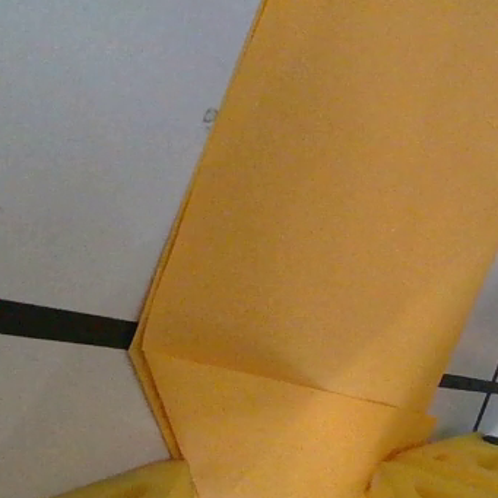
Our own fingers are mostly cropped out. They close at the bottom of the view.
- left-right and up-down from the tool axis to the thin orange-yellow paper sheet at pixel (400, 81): Right 0.022 m, then up 0.058 m.
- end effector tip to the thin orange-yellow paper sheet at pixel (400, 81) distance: 0.073 m.
